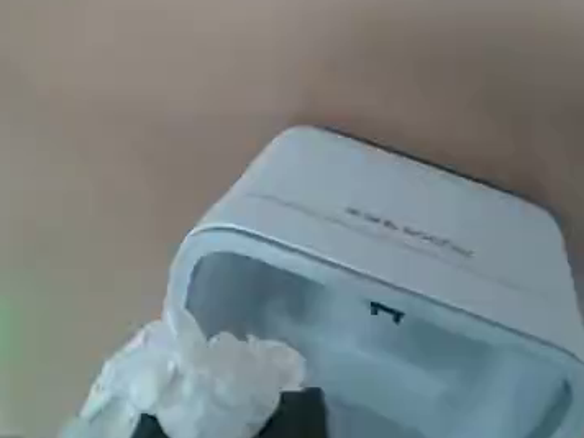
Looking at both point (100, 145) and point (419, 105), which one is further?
point (100, 145)

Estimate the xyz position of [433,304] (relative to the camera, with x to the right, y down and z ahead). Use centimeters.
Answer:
(4.5, 2.7, 20.2)

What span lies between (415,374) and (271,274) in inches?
3.97

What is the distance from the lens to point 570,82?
27.2 cm

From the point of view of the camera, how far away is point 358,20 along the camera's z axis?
0.930ft

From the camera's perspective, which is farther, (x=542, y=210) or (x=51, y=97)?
(x=51, y=97)

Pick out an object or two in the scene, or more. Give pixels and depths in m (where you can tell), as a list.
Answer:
- stainless steel trash bin (404, 251): 0.225 m
- used tissue (186, 389)

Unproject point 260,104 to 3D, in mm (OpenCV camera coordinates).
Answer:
(-16, -57, 315)

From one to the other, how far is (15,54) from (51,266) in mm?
139

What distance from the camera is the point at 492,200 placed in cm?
28.6

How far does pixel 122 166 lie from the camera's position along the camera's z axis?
1.168 feet

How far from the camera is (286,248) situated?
20.9 centimetres

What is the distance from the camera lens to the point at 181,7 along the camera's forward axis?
0.992ft

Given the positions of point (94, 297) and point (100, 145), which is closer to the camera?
point (100, 145)

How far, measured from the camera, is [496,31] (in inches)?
10.65

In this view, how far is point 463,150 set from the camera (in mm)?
299

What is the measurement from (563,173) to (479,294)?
0.109 metres

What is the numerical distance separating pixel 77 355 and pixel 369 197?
284 mm
